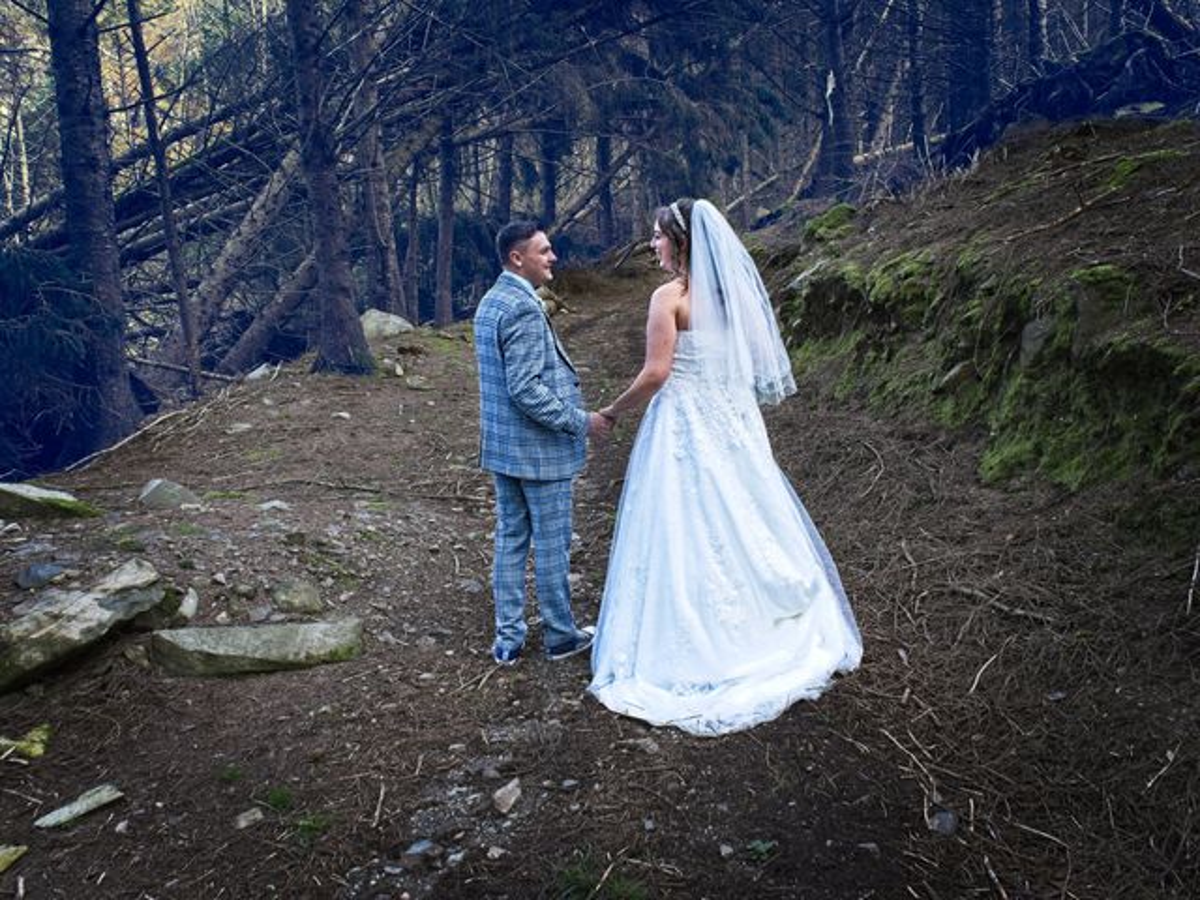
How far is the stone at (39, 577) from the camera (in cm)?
453.5
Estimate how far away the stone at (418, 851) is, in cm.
310.0
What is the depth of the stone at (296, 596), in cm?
494.1
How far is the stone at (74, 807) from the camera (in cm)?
333.2
